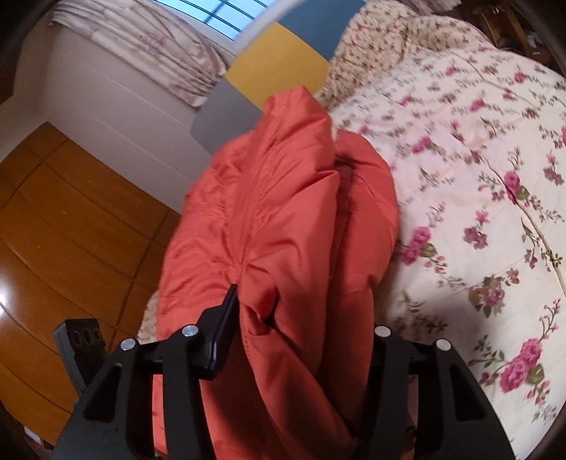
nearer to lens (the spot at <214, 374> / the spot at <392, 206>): The spot at <214, 374>
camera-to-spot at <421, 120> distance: 19 cm
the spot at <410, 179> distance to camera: 17 cm
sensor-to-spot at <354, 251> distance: 11 cm
